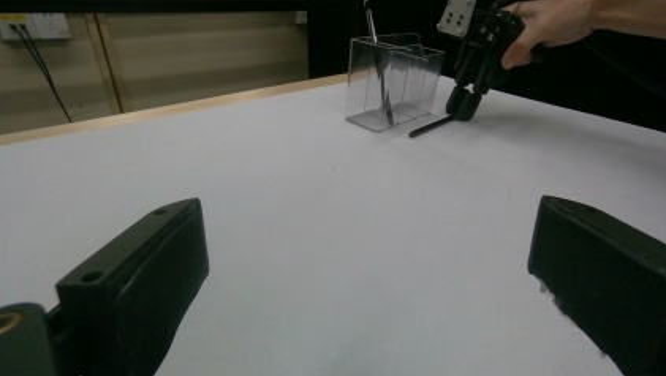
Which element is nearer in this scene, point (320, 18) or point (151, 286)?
point (151, 286)

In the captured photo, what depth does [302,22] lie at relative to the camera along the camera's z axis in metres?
1.807

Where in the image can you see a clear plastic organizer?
[394,82]

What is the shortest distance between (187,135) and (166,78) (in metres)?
1.264

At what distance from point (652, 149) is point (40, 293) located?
0.639 m

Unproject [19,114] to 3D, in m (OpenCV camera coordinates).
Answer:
(-1.061, -0.249, 1.158)

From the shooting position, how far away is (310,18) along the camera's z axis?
4.547 feet

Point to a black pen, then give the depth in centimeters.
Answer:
(429,125), 44.8 centimeters

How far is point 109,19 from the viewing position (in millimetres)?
1231

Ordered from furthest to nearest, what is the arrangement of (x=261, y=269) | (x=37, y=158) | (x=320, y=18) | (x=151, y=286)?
1. (x=320, y=18)
2. (x=37, y=158)
3. (x=261, y=269)
4. (x=151, y=286)

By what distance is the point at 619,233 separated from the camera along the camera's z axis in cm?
7.2

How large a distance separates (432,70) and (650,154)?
291 millimetres

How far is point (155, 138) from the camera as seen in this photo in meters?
0.374

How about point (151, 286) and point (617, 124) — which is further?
point (617, 124)

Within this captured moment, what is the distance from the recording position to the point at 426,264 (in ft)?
0.778

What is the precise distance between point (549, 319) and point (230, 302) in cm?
19.1

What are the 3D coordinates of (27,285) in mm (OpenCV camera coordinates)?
(-179, 57, 200)

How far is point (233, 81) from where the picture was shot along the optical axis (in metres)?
1.670

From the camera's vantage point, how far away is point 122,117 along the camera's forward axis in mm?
469
